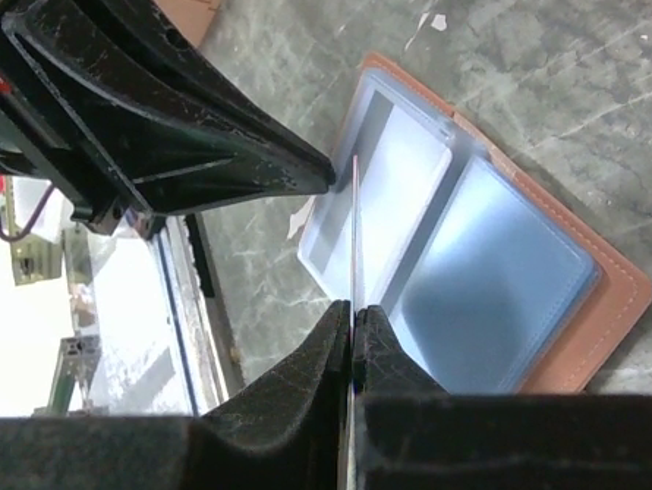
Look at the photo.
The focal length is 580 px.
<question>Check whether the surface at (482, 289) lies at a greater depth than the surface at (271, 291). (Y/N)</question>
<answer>N</answer>
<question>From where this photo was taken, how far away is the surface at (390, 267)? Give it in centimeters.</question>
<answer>about 22.5 centimeters</answer>
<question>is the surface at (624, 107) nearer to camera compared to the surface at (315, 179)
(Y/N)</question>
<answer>Y</answer>
